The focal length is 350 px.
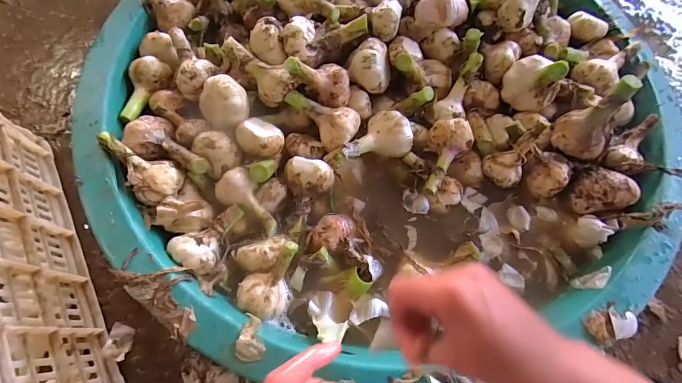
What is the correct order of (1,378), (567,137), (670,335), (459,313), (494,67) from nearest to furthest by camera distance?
(459,313) → (1,378) → (567,137) → (494,67) → (670,335)

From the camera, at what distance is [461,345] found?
0.22 m

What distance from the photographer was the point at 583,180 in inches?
16.37

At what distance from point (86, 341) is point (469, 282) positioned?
20.39 inches

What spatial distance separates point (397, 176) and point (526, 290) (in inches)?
7.62

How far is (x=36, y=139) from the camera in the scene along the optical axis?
0.61 metres

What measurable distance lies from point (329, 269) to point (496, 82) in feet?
1.10

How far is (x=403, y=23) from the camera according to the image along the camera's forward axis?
476 mm

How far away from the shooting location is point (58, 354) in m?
0.40

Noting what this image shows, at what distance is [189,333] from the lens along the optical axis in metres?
0.31

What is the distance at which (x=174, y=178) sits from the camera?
0.38m

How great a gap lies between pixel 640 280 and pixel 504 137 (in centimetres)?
21.0

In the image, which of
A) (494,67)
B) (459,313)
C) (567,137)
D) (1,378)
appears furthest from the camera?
(494,67)

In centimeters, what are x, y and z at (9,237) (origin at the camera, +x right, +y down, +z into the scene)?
(-43.7, 6.1, 45.8)

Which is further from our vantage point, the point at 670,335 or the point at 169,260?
the point at 670,335

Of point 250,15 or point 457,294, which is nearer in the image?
point 457,294

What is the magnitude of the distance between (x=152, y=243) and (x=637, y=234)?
1.696 feet

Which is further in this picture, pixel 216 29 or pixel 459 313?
pixel 216 29

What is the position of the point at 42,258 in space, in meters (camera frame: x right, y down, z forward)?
(-0.405, 0.091, 0.470)

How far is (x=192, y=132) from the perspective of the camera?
404mm

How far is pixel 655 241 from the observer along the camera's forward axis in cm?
37.2

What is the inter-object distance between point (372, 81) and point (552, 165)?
24.2 cm

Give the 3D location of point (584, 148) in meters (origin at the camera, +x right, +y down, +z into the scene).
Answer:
(0.289, -0.051, 0.412)
